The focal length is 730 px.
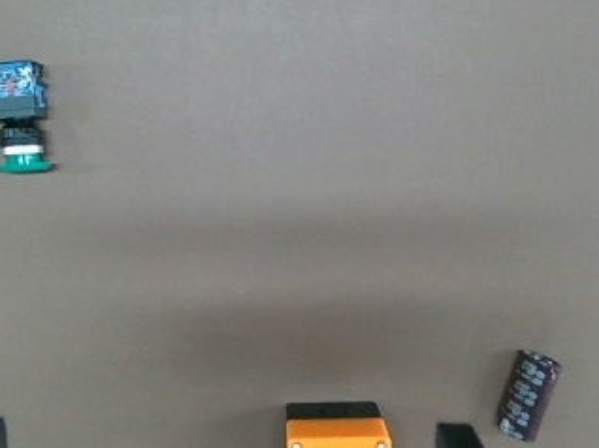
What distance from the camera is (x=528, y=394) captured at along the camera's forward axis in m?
0.559

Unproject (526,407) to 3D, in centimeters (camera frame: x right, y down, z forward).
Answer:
(16.9, 13.7, 56.0)

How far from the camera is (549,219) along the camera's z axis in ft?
1.836

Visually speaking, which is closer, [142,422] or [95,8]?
[95,8]

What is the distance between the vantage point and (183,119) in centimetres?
53.6

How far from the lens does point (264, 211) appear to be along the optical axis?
550 mm

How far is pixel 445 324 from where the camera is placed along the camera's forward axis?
570 mm

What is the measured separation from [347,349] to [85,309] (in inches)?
7.98

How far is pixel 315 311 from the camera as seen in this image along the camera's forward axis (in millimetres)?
564

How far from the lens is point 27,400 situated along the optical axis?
566 millimetres

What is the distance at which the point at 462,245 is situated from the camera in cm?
56.0

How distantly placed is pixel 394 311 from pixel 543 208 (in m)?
0.137

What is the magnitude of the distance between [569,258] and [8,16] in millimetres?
459

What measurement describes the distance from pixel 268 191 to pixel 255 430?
0.188 meters

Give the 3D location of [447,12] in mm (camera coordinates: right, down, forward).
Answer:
(109, -156, 531)

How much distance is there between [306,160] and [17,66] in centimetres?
21.7

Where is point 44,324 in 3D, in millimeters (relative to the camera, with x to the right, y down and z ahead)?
(-196, 77, 557)

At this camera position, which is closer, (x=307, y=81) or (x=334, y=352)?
(x=307, y=81)

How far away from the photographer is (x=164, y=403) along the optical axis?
0.571 metres

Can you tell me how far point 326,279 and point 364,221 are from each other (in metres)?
0.053

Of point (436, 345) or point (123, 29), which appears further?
point (436, 345)
